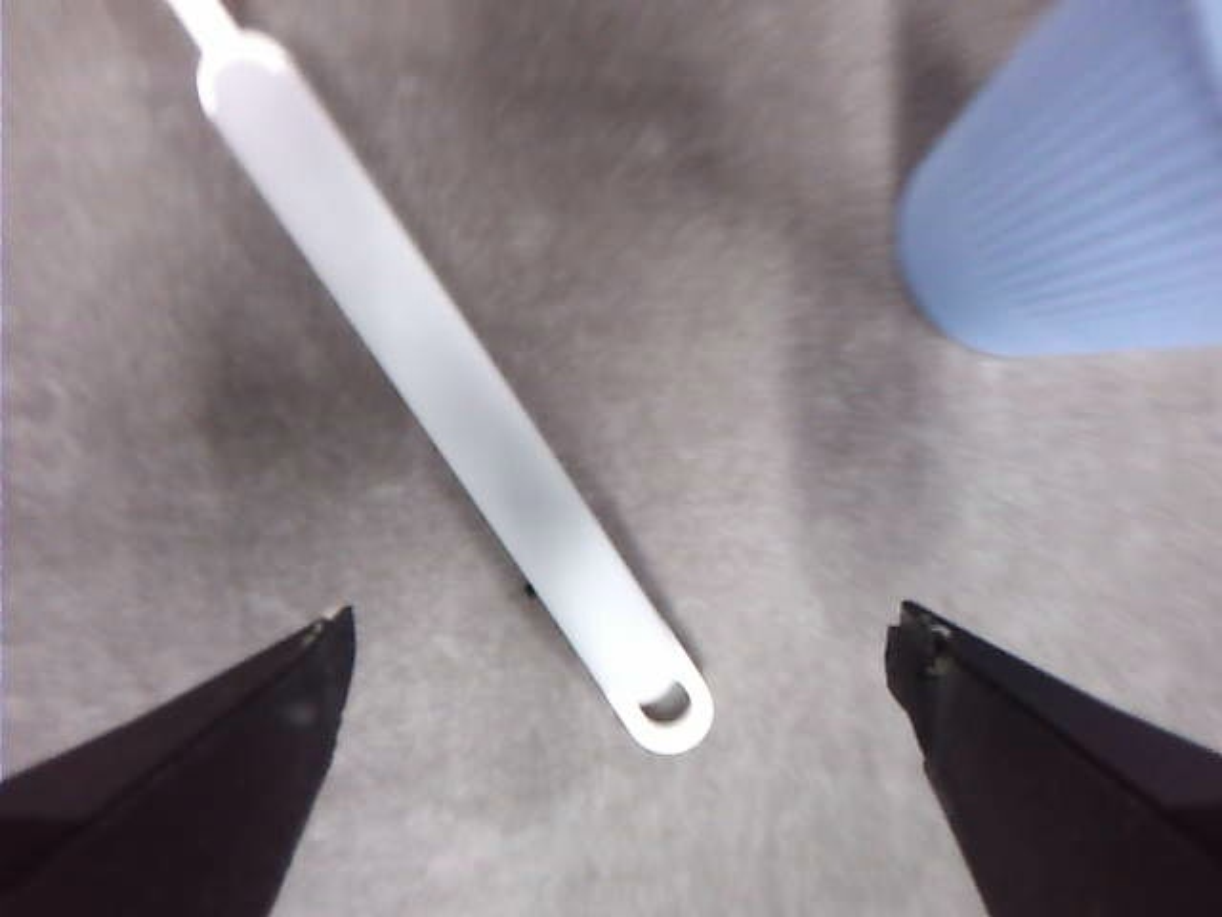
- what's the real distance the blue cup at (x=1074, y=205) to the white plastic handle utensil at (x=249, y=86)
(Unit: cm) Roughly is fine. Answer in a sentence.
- The distance from the blue cup at (x=1074, y=205) to the white plastic handle utensil at (x=249, y=86) is 15 centimetres.
